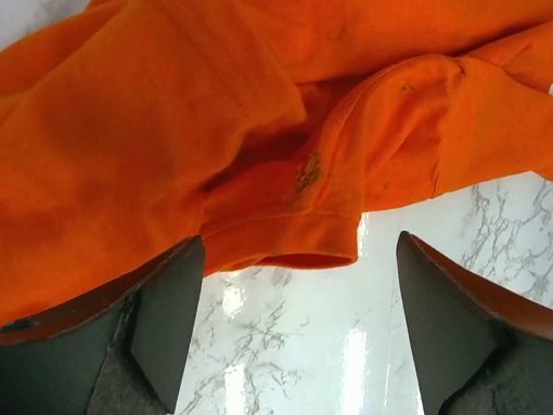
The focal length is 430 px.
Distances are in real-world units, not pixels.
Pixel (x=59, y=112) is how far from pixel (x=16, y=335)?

0.098 metres

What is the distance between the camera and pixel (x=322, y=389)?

0.279 metres

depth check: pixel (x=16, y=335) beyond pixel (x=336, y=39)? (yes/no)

no

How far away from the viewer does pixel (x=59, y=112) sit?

0.146 metres

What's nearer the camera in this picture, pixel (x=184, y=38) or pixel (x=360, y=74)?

pixel (x=184, y=38)

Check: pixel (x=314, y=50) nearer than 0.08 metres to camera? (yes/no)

no

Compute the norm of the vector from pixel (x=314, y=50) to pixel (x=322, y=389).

0.210 metres

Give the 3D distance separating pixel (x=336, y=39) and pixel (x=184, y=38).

0.082 metres

